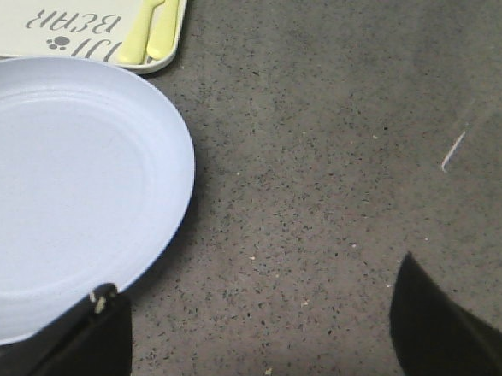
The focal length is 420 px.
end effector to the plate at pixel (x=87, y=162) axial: 21.0cm
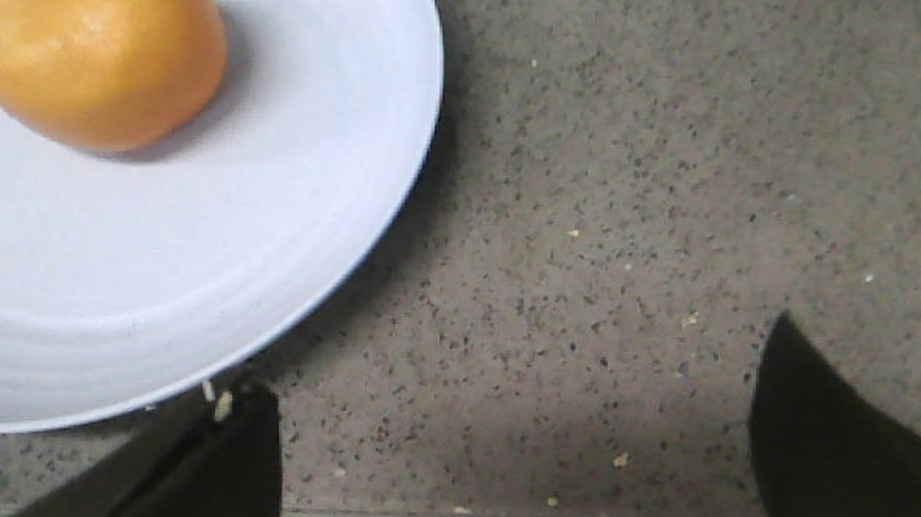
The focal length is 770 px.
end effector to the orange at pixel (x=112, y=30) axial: 13.0cm
